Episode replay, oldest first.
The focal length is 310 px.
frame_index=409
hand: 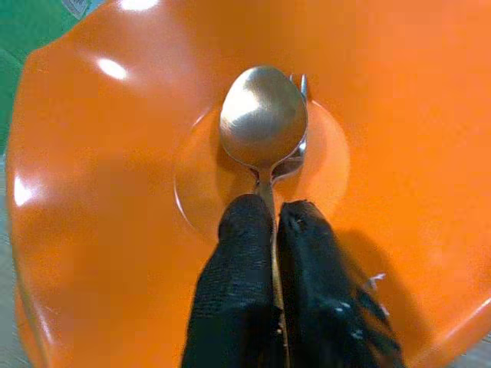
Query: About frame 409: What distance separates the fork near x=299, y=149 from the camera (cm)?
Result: 13.7cm
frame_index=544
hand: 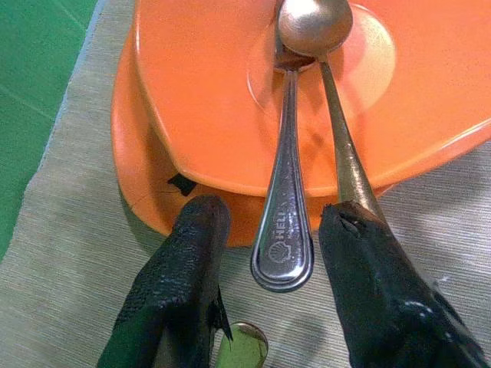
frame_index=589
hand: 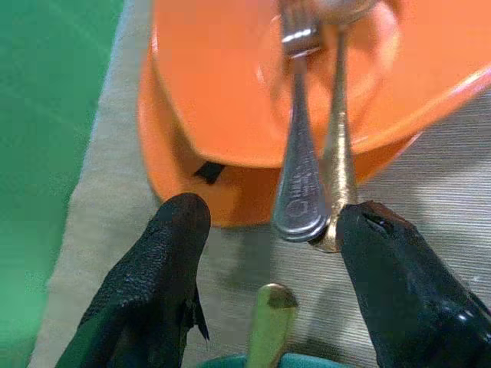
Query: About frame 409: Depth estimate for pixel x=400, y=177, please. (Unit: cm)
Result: 12.3cm
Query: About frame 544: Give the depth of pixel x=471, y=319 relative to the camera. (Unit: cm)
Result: 15.8cm
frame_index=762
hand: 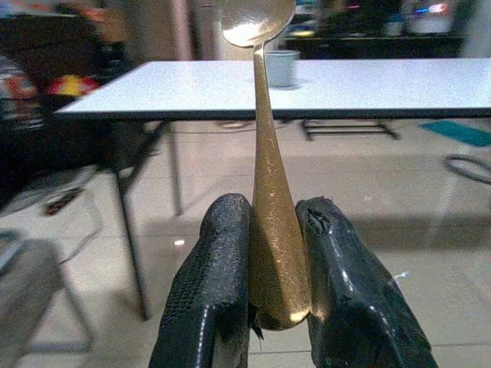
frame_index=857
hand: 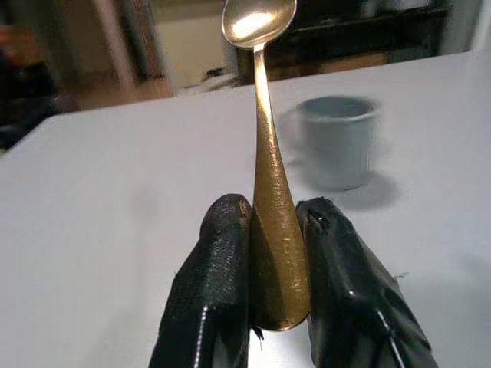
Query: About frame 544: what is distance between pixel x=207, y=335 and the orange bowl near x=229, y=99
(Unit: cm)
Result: 15.0cm
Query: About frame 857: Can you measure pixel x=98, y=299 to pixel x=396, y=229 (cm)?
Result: 24.3cm
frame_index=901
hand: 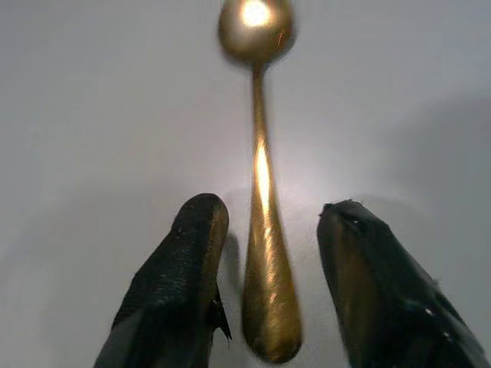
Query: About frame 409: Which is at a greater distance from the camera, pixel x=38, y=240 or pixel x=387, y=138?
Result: pixel x=38, y=240
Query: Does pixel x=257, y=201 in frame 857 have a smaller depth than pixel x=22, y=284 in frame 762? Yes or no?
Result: yes
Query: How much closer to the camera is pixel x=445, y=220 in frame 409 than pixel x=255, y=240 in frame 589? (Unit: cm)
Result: 11.1cm
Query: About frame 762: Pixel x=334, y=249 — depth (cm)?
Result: 6.9cm
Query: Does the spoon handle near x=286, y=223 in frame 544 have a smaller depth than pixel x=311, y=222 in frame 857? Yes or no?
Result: no
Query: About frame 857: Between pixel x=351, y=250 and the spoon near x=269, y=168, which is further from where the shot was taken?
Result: the spoon near x=269, y=168
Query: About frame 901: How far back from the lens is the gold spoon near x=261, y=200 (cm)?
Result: 11.9cm
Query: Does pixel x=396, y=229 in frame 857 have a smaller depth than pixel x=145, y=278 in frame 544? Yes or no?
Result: no
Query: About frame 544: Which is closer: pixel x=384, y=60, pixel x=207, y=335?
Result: pixel x=207, y=335
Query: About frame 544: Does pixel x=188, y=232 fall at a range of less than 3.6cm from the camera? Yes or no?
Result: no
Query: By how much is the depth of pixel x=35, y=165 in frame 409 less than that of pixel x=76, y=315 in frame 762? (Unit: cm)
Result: 60.0cm
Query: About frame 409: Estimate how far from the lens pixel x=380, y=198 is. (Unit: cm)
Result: 12.6cm
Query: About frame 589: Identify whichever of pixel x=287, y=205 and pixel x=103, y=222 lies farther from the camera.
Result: pixel x=103, y=222
